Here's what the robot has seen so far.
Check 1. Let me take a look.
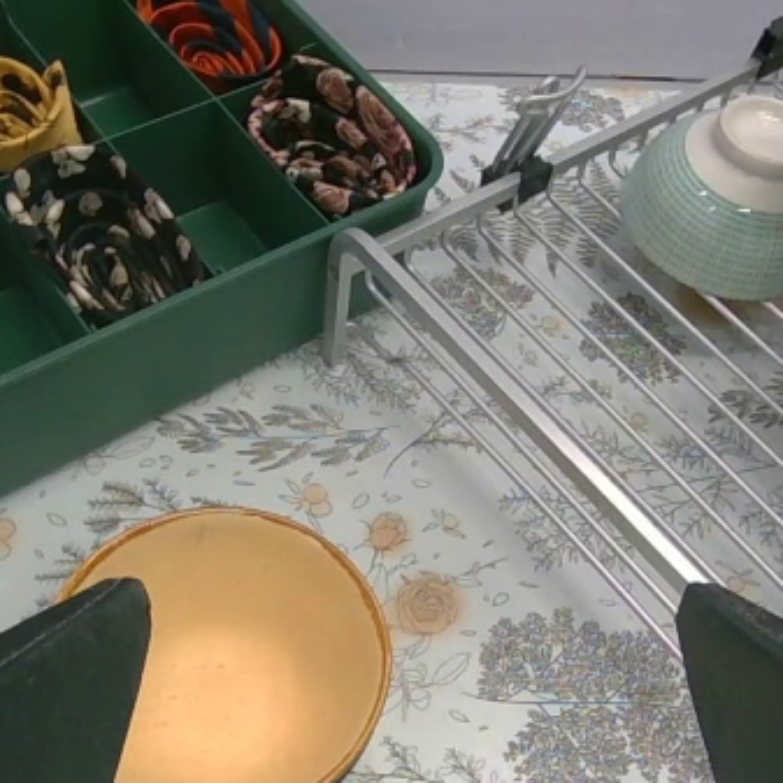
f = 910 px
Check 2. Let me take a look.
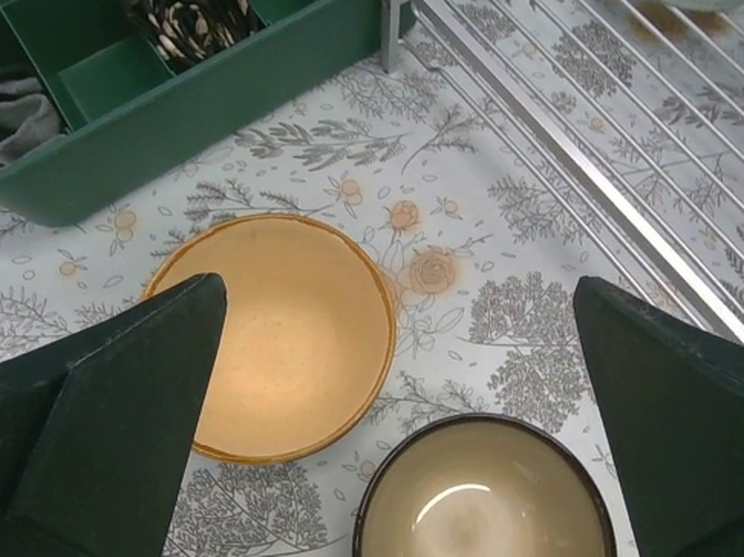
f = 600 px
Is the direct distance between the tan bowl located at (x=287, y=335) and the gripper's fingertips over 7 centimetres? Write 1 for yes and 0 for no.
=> 1
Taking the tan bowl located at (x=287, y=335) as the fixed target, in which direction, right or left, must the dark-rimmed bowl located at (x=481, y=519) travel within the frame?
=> Left.
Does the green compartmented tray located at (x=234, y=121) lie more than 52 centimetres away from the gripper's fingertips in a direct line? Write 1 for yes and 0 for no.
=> 0
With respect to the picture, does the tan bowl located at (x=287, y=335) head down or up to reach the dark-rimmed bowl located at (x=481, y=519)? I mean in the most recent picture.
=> Down.
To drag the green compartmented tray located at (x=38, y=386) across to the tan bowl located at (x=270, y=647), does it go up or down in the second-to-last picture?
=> Down.
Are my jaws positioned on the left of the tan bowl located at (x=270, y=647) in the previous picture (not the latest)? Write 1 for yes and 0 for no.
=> 0
